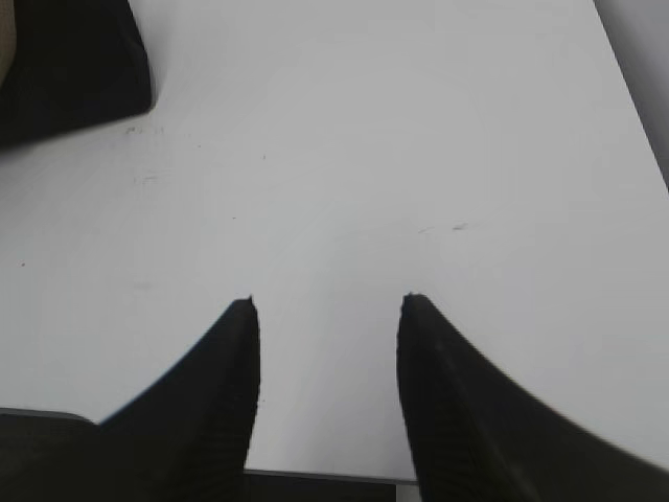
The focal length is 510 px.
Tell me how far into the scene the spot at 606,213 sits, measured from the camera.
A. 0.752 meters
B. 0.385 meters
B.
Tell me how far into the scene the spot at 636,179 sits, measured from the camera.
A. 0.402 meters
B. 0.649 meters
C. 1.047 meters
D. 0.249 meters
A.
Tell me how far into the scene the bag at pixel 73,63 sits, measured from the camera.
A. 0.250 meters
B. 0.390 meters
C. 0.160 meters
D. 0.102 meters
B.
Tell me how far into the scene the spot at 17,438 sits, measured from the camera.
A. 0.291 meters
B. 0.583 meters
A.
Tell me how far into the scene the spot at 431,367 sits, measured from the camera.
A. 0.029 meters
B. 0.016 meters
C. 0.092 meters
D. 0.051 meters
C.
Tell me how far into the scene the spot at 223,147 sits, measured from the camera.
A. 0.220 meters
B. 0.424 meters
B.
